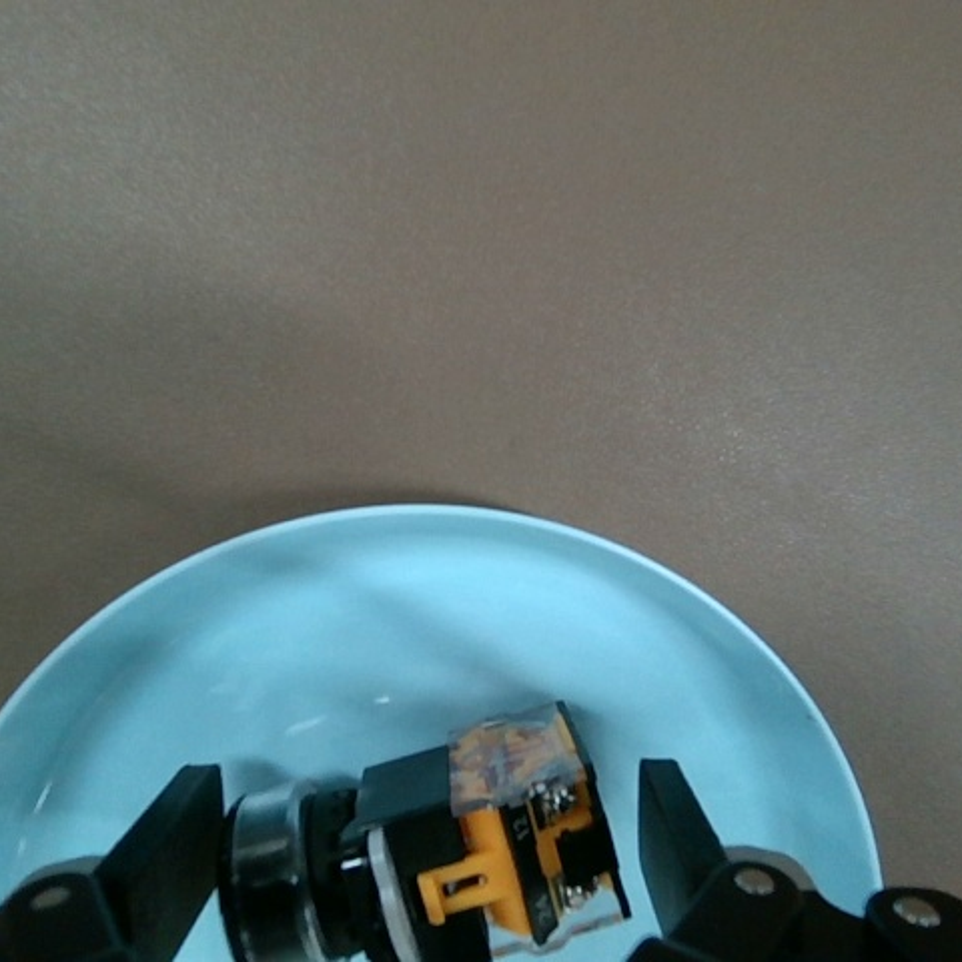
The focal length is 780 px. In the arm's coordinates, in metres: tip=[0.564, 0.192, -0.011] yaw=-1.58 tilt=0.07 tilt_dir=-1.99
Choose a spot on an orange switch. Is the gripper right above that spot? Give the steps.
Orange switch: at (437, 854)
Where the gripper would land: (434, 783)
Offset right in the image ≈ 0.001 m
Offset up in the image ≈ 0.006 m (measured in the arm's xy plane; from this camera angle, the point appears below the landing spot)
Image right, in the arm's axes = (cos(yaw), sin(yaw)) = (cos(-1.58), sin(-1.58)) = (-0.009, -1.000)
Image up, in the arm's axes = (-sin(yaw), cos(yaw)) = (1.000, -0.009)
Move = offset right × image right + offset up × image up = 0.001 × (-0.009, -1.000) + 0.006 × (1.000, -0.009) = (0.006, -0.001) m
Goal = tip + move = (0.564, 0.192) + (0.006, -0.001) = (0.570, 0.191) m
Length of the move = √(0.006² + (-0.001)²) = 0.006 m
Lined up (within 0.02 m)? 0.006 < 0.02, so yes
